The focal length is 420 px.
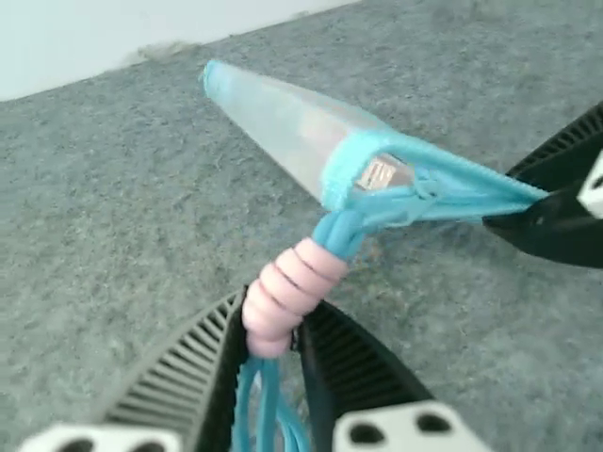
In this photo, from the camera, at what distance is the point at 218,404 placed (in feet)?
0.28

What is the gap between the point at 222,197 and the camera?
0.29 metres

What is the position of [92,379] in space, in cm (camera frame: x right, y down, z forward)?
(-10.5, 7.7, 21.6)

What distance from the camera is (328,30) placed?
0.42 meters

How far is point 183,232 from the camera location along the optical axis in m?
0.27

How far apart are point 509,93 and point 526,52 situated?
63mm

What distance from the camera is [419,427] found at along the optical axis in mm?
75

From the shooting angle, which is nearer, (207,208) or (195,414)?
(195,414)

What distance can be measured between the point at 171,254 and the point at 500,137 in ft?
0.77

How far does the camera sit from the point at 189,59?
0.41 metres

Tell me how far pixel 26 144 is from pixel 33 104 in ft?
0.20

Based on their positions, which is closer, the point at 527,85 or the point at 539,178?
the point at 539,178

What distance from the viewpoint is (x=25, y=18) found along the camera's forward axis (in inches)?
14.72

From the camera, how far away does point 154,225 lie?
10.94 inches

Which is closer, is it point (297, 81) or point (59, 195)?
point (59, 195)

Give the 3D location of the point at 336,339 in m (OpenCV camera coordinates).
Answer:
(0.009, 0.027, 0.101)

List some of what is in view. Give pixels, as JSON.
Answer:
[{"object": "metal zipper slider", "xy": [379, 174]}]

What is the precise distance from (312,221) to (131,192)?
0.13 metres
